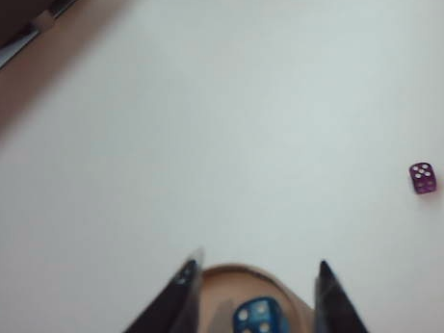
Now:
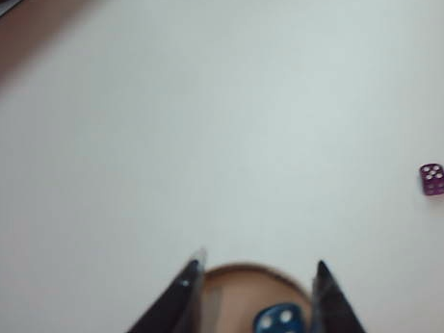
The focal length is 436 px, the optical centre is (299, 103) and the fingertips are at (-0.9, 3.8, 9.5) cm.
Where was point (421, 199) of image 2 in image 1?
[412, 198]
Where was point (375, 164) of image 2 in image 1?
[368, 166]
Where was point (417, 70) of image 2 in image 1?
[405, 73]
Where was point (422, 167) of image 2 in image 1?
[411, 167]
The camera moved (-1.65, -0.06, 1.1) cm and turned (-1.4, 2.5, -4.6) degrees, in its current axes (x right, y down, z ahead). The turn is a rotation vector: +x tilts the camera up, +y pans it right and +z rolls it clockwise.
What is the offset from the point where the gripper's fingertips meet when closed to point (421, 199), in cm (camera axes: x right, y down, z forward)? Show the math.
Match in image 1: (412, 198)
Lens distortion: small
With the camera's turn undone = (412, 198) rotated by (1.4, -2.5, 4.6) degrees = (384, 194)
Shift in x = 384 - 421 = -37 px
Pixels from centre = 384 - 299 = 85 px
Depth = (focal length * move right - pixels from centre * move ahead) / shift = (436 * (-1.65) - 85 * 1.1) / (-37) = (-719.4 - 93.5) / (-37) = -812.9 / (-37) = 22.0 cm
Right of the camera = (x - centre x) * depth / focal length = (421 - 299) * 22.0 / 436 = 6.2 cm
Down from the camera = (y - centre y) * depth / focal length = (199 - 103) * 22.0 / 436 = 4.8 cm
From the fingertips = (right, down, depth) - fingertips = (6.2, 4.8, 22.0) - (-0.9, 3.8, 9.5) = (7.1, 1.0, 12.5) cm
If I closed now, would that point be between the fingertips? no
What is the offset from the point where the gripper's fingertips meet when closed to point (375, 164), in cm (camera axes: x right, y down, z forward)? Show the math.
Match in image 1: (368, 166)
Lens distortion: small
With the camera's turn undone = (368, 166) rotated by (1.4, -2.5, 4.6) degrees = (344, 159)
Shift in x = 344 - 375 = -31 px
Pixels from centre = 344 - 299 = 45 px
Depth = (focal length * move right - pixels from centre * move ahead) / shift = (436 * (-1.65) - 45 * 1.1) / (-31) = (-719.4 - 49.5) / (-31) = -768.9 / (-31) = 24.8 cm
Right of the camera = (x - centre x) * depth / focal length = (375 - 299) * 24.8 / 436 = 4.3 cm
Down from the camera = (y - centre y) * depth / focal length = (164 - 103) * 24.8 / 436 = 3.5 cm
From the fingertips = (right, down, depth) - fingertips = (4.3, 3.5, 24.8) - (-0.9, 3.8, 9.5) = (5.2, -0.3, 15.3) cm
If I closed now, would that point be between the fingertips? no
